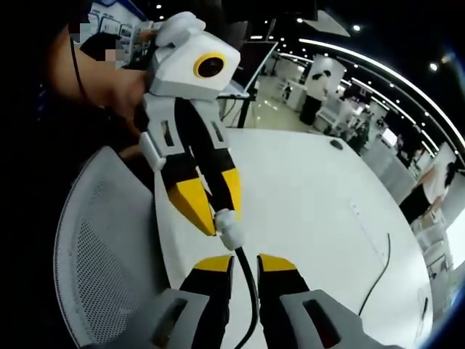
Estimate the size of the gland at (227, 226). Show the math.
Actual span: about 3.2 cm
Opposite edges: (221, 210), (237, 248)
Span in the image = sqrt((237 - 221)^2 + (248 - 210)^2) = 41 px
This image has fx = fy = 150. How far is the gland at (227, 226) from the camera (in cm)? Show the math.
Distance = focal length * actual span / span in the image = 150 * 3.2 / 41 = 11.7 cm
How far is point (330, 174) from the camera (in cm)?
55.3
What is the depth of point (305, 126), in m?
3.06
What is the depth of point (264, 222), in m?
0.33
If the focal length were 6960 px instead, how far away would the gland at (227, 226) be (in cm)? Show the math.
Distance = focal length * actual span / span in the image = 6960 * 3.2 / 41 = 543.2 cm
